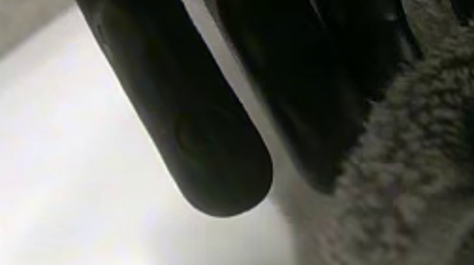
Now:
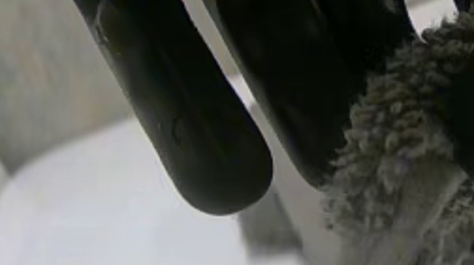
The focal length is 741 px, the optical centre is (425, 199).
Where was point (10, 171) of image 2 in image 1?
out of view
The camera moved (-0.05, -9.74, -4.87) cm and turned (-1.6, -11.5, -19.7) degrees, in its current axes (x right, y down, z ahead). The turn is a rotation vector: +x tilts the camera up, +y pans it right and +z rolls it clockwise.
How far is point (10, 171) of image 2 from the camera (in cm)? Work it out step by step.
In image 1: out of view, so can't triangulate
Depth ≈ 66.2 cm
